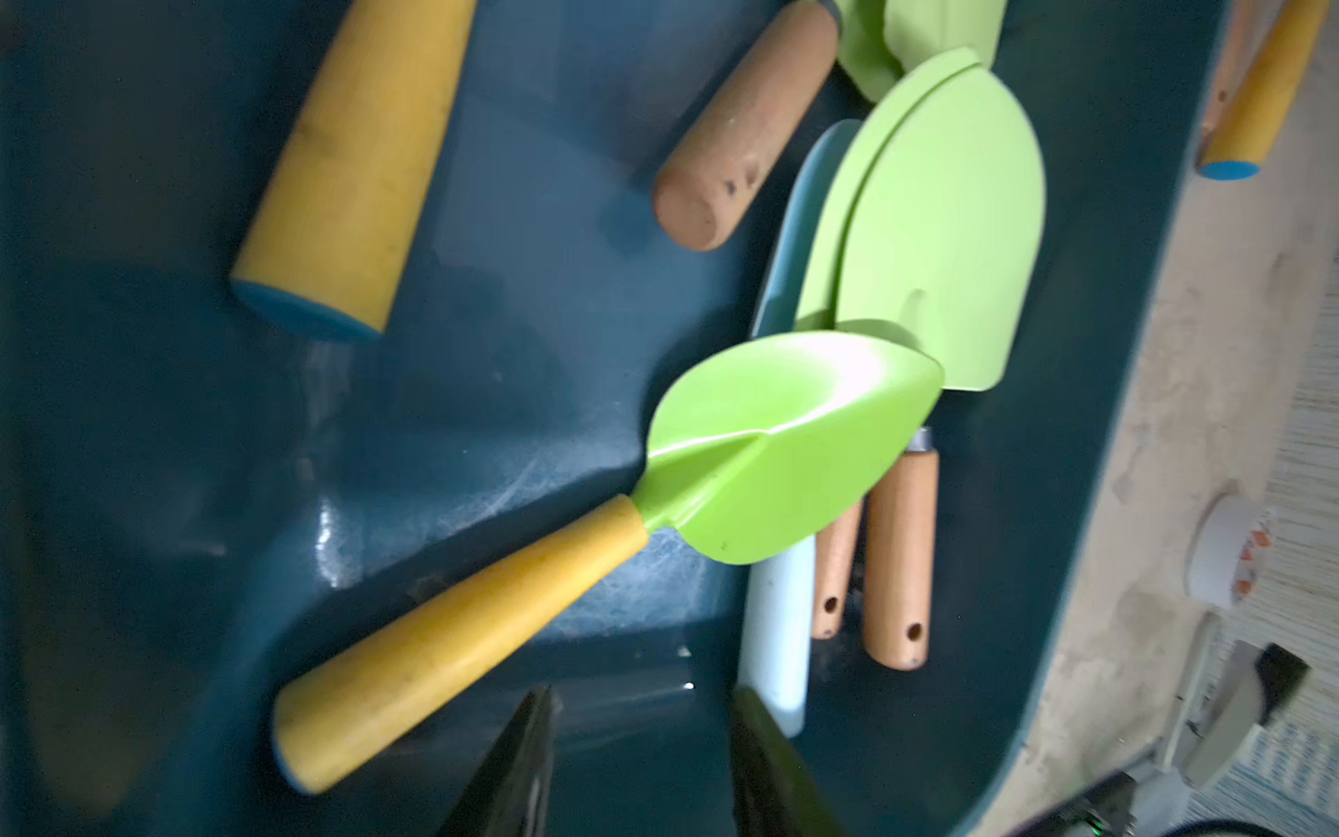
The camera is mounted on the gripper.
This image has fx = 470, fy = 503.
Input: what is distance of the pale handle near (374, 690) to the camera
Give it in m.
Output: 0.120 meters
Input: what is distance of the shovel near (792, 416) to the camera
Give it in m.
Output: 0.157 meters
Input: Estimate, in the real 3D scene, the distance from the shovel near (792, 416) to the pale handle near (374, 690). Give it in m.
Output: 0.141 meters
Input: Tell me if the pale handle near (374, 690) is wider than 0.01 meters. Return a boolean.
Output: true
